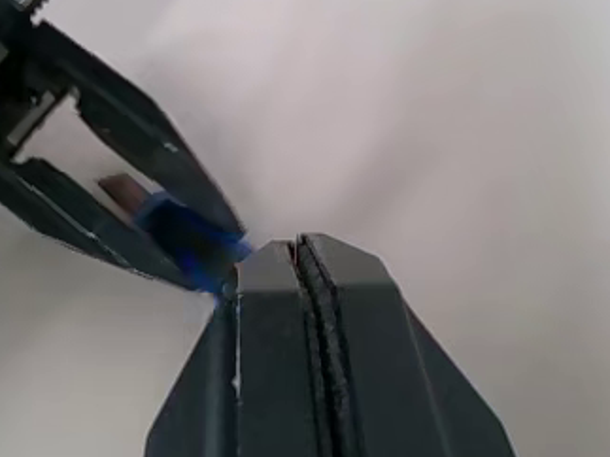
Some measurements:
Question: Work out which of the surface at column 42, row 23 and the surface at column 305, row 374 is closer to the camera.
Answer: the surface at column 305, row 374

Question: Q: distance between the surface at column 216, row 238 and the surface at column 203, row 186 in centimetres?
Answer: 1.4 centimeters

Question: Find the distance between the surface at column 393, row 159 and the camera. I need it in centimetres.
Answer: 19.7 centimeters

Question: Need depth of the surface at column 323, row 331 from the camera. I need it in centimetres.
Answer: 7.0 centimeters

Question: What's the distance to the surface at column 214, row 206 from the camera position in centimetres?
Answer: 17.6 centimeters

Question: Work out how far the surface at column 216, row 238 is from the camera's viewpoint. I need it in centimetres.
Answer: 17.9 centimeters

Question: What depth does the camera see the surface at column 203, row 186 at in centimetres?
Answer: 17.5 centimeters

